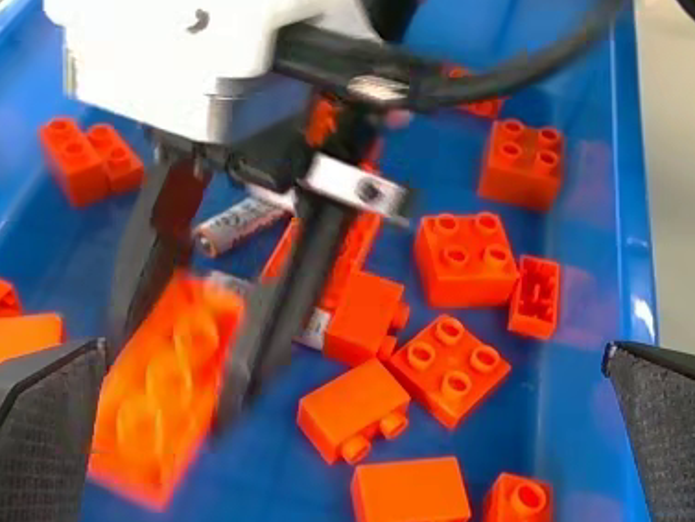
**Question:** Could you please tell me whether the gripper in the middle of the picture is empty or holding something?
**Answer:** It is holding an orange toy brick between its fingers.

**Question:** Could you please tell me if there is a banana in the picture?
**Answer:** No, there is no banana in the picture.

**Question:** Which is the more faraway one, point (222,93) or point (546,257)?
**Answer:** Point (546,257) is the more distant one.

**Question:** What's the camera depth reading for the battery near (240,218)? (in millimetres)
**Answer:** About 268 mm.

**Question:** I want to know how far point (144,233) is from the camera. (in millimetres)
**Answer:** I'd say 205 mm.

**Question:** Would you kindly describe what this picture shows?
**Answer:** A robotic gripper holds an orange toy brick over a blue tray scattered with more orange bricks and some batteries.

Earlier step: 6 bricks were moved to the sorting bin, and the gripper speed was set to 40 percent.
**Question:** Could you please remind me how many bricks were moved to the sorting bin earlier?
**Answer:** 6 bricks

